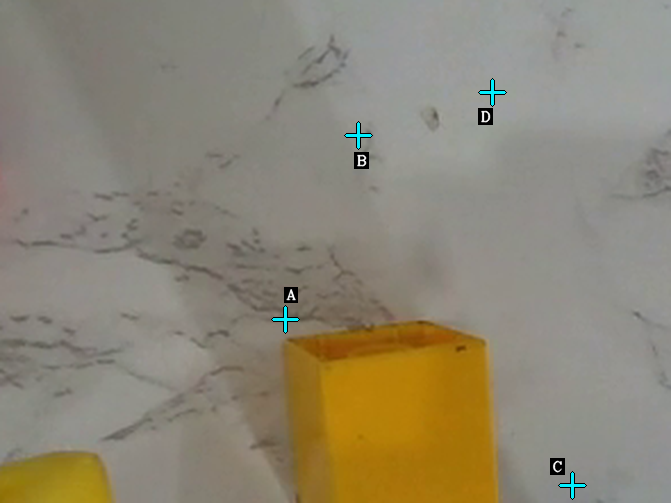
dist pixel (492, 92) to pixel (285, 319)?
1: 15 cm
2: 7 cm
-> 2
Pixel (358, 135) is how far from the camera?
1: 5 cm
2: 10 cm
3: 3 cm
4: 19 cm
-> 4
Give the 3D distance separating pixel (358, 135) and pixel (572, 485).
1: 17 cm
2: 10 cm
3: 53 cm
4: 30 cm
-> 2
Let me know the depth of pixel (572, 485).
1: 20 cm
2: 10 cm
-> 1
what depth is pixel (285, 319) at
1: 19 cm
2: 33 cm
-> 1
